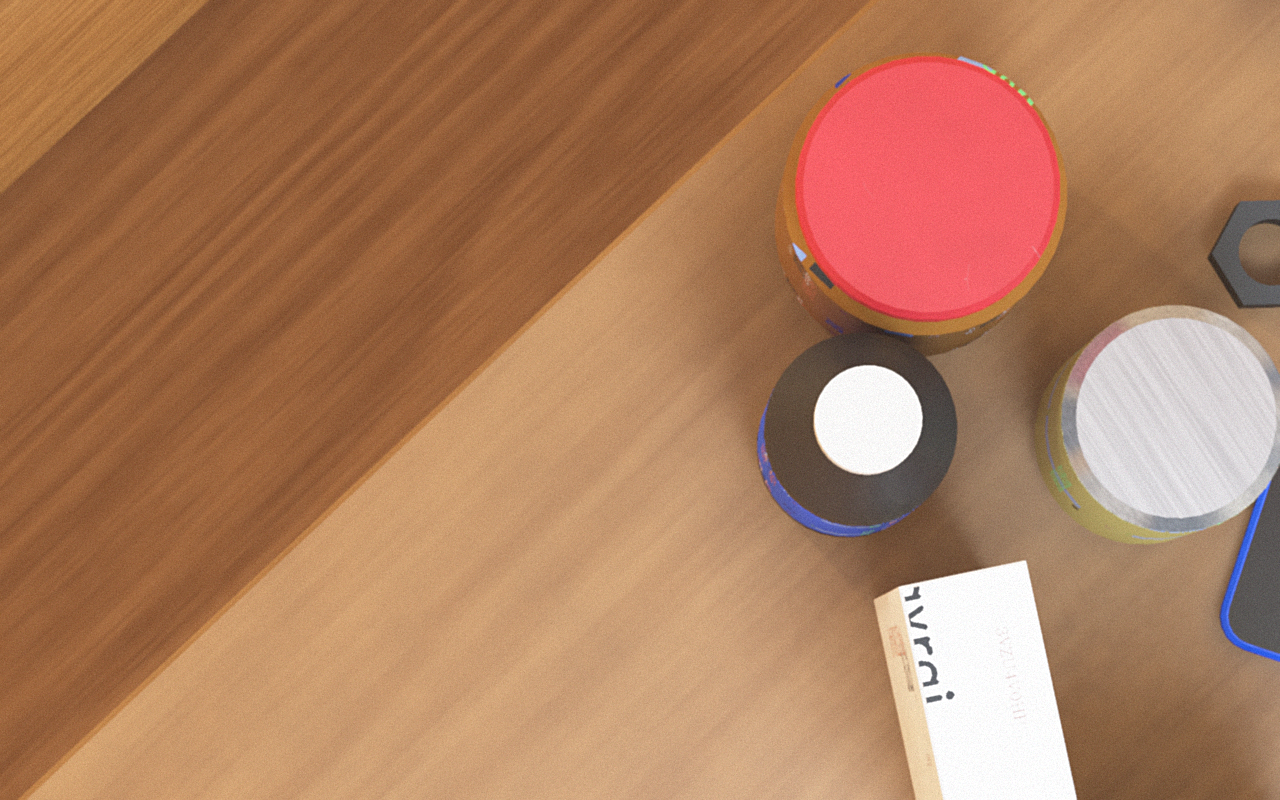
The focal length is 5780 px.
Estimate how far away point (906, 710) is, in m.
1.728
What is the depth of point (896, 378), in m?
1.624
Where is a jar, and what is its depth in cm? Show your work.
Pixel: (920, 201)
Endpoints: (891, 336), (956, 56)
Apparent span = sqrt((956 - 891)**2 + (336 - 56)**2) = 287 px
True span ~ 8.4 cm
Distance = focal length * true span / apparent span = 5780 * 8.4 / 287 = 169.2 cm
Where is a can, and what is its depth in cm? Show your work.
Pixel: (1160, 426)
Endpoints: (1157, 307), (1157, 542)
Apparent span = 542 - 307 = 235 px
True span ~ 7.2 cm
Distance = focal length * true span / apparent span = 5780 * 7.2 / 235 = 177.1 cm
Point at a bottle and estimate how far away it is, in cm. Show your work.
Pixel: (856, 435)
Endpoints: (794, 359), (914, 508)
Apparent span = sqrt((914 - 794)**2 + (508 - 359)**2) = 191 px
True span ~ 5.5 cm
Distance = focal length * true span / apparent span = 5780 * 5.5 / 191 = 166.4 cm
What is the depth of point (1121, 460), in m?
1.672
